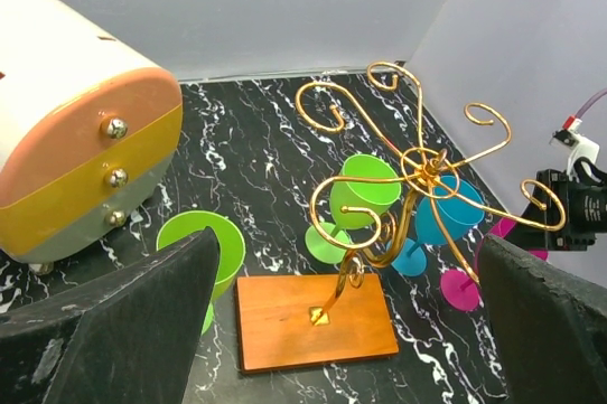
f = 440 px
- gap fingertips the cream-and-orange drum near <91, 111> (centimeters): 33.7
